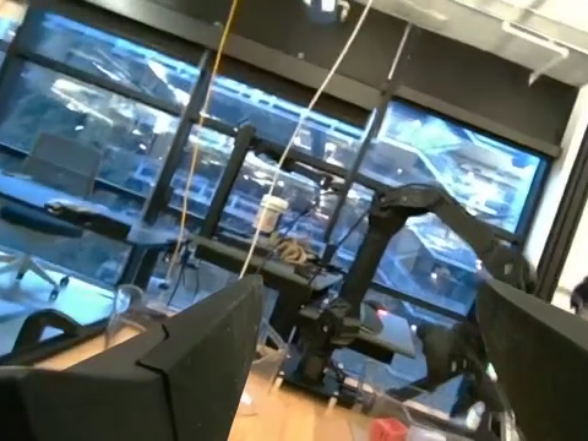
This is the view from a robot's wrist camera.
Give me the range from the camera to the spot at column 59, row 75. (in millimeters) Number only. 3610
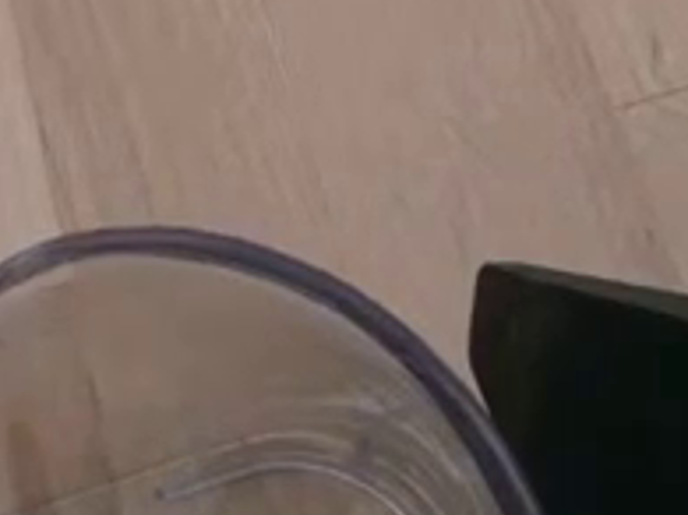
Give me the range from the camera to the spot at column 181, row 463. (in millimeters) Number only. 194
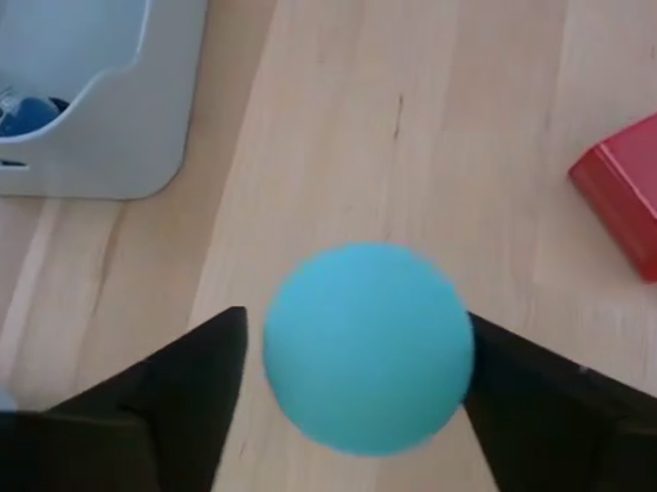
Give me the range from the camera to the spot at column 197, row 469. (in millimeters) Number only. 73
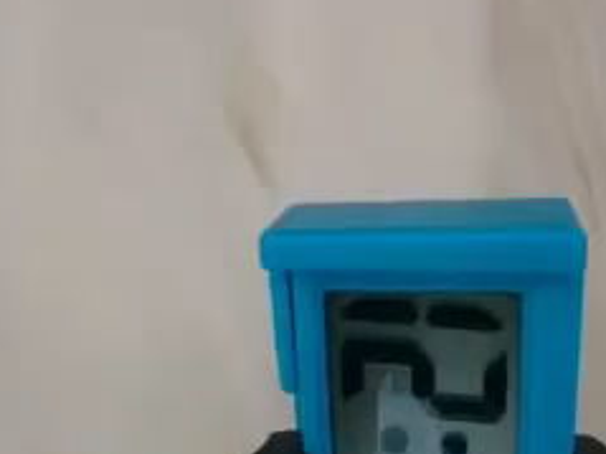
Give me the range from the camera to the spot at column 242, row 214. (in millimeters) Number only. 176
